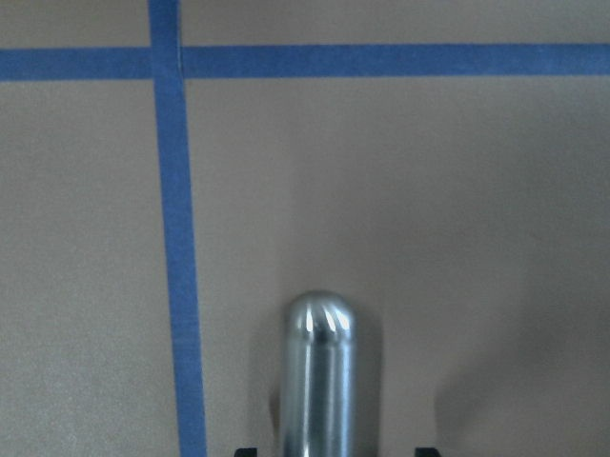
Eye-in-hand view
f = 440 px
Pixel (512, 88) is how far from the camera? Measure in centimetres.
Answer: The camera is 14.2 cm from pixel (512, 88).
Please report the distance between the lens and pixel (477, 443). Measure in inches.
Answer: The camera is 6.5 in from pixel (477, 443).
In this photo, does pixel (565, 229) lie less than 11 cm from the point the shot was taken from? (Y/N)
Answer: N
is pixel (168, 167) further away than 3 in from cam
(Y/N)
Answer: Y
